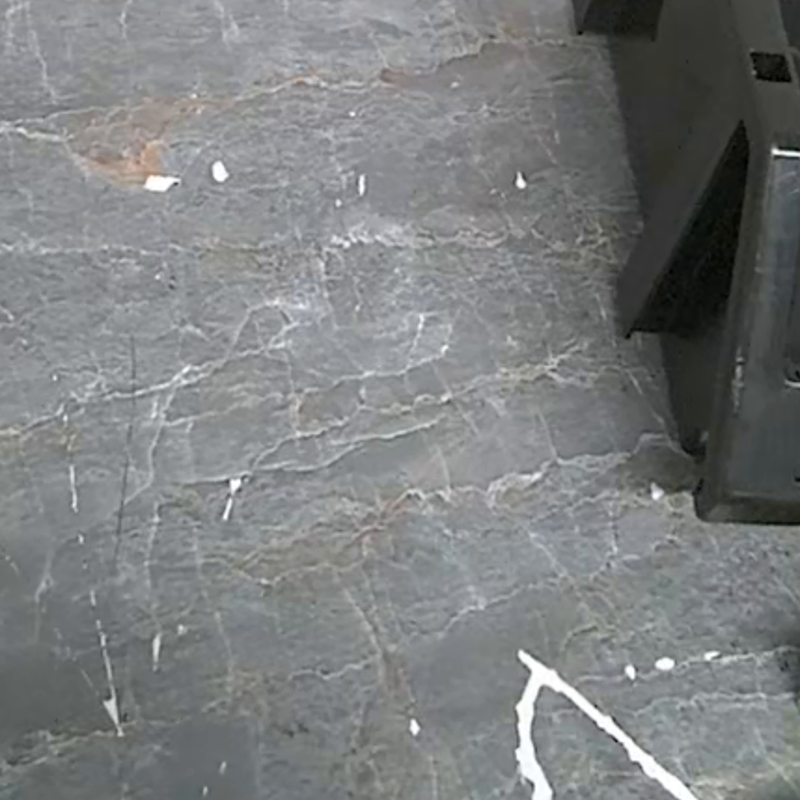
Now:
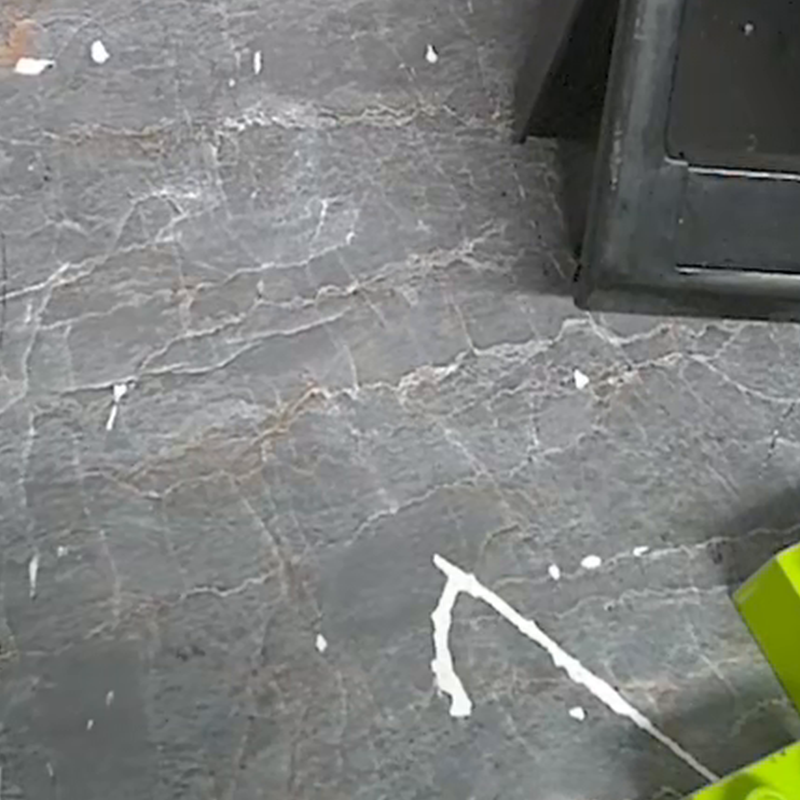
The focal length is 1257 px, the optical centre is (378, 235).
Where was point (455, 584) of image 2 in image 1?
[538, 678]
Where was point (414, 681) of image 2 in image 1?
[500, 767]
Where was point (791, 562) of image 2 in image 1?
out of view
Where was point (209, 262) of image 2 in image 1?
[316, 368]
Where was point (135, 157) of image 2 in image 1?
[251, 269]
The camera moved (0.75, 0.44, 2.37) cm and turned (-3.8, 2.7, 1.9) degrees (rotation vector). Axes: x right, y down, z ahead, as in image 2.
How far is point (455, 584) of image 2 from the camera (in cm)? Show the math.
Same point in image 1: (538, 678)
Lens distortion: small, but non-square pixels can throw off triangulation
Depth by eye ~ 21.8 cm
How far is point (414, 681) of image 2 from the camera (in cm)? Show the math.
Same point in image 1: (500, 767)
Lens distortion: small, but non-square pixels can throw off triangulation
Depth by eye ~ 20.7 cm
